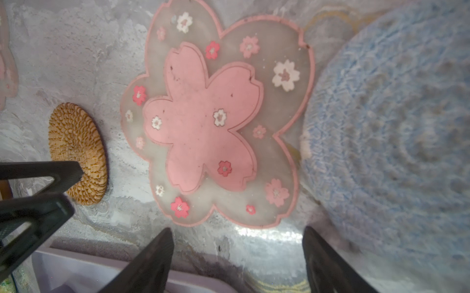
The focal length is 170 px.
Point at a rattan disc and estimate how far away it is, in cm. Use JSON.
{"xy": [76, 143], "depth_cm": 17.8}
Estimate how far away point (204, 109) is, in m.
0.114
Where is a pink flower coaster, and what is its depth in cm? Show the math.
Location: (214, 103)
Opposite edges: (199, 223), (225, 30)
Apparent size = sqrt((225 - 199)**2 + (223 - 30)**2) = 195 px
Actual size ~ 12.9 cm
Distance from the camera = focal length * actual size / apparent size = 170 * 12.9 / 195 = 11.2 cm
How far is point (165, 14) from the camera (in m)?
0.116
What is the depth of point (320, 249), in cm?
8.1
